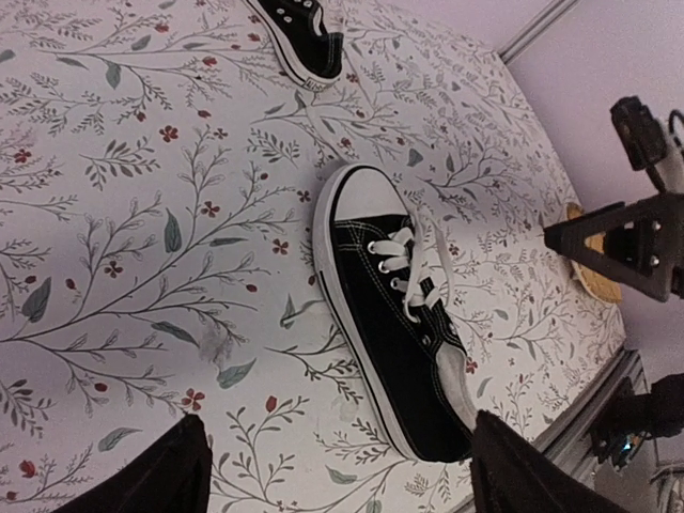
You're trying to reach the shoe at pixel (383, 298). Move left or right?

right

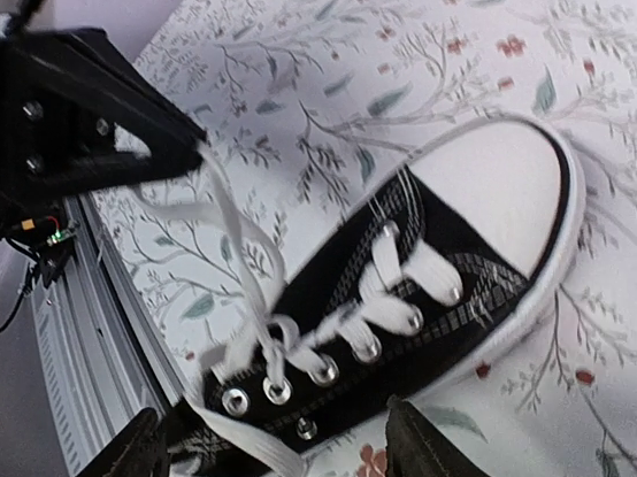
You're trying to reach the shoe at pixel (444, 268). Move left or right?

right

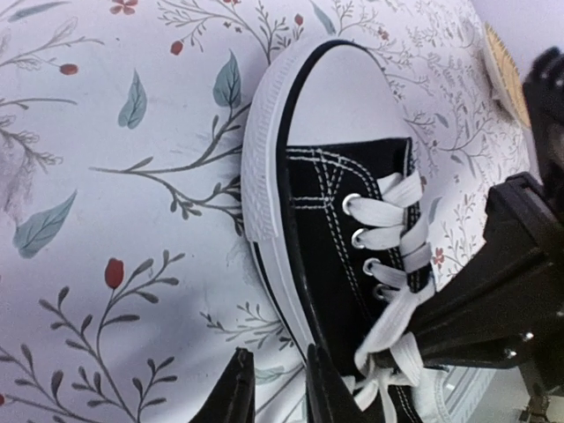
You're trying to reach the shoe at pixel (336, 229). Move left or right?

right

